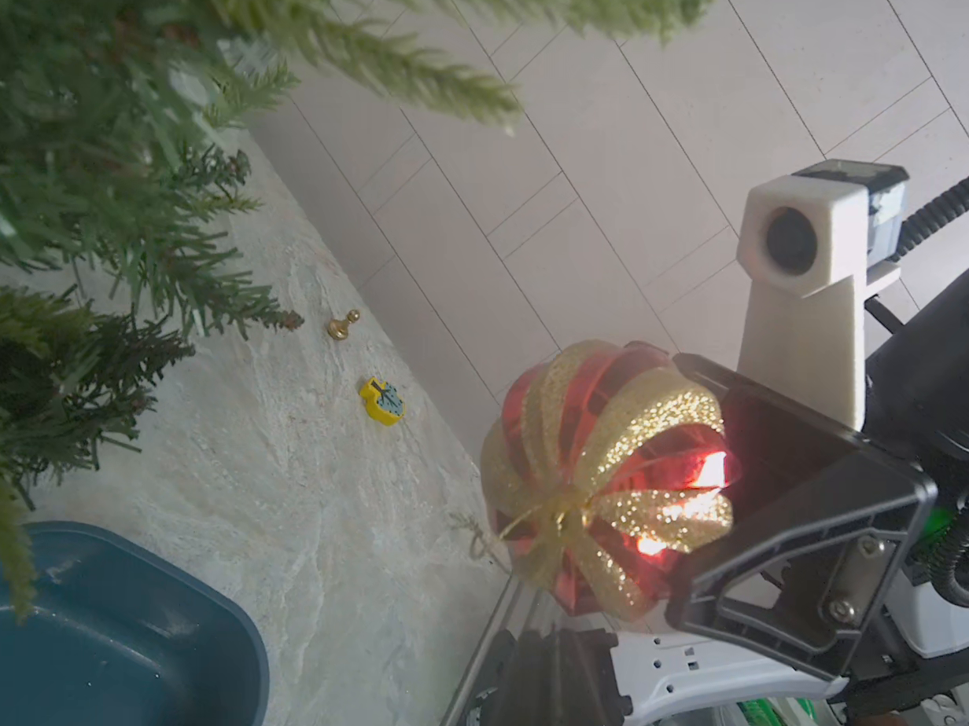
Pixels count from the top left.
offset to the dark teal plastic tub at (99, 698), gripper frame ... Left by 24.7 cm, then down by 20.4 cm, then forward by 11.4 cm.
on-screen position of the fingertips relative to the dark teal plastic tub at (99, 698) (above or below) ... Above.
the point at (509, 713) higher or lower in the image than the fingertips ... Lower.
